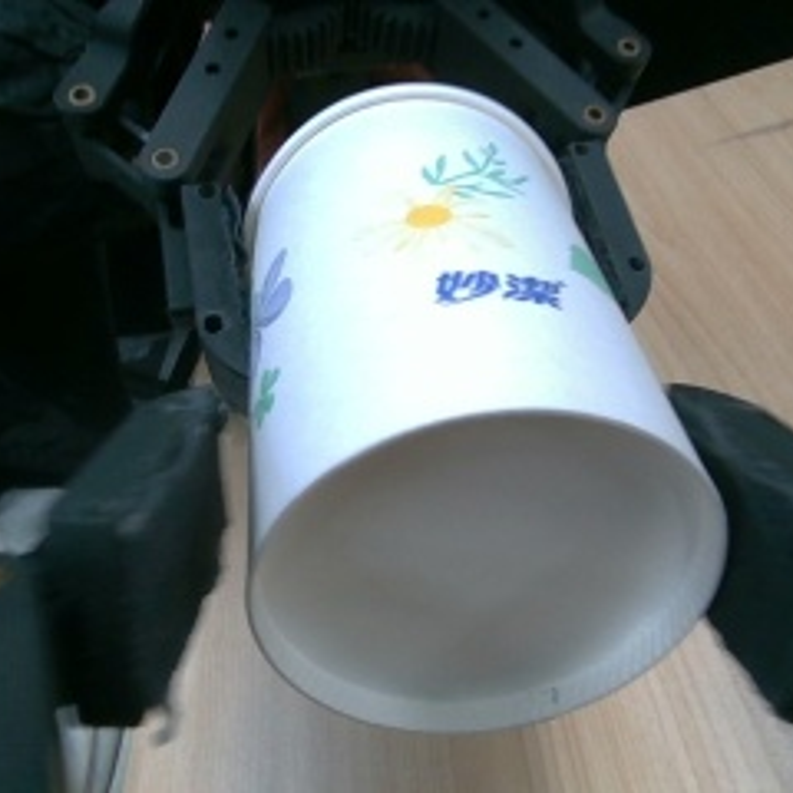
Give your best guess for how wide the cup is. Use millimetres. approximately 45 millimeters
how long is the cup
Use millimetres. approximately 86 millimeters
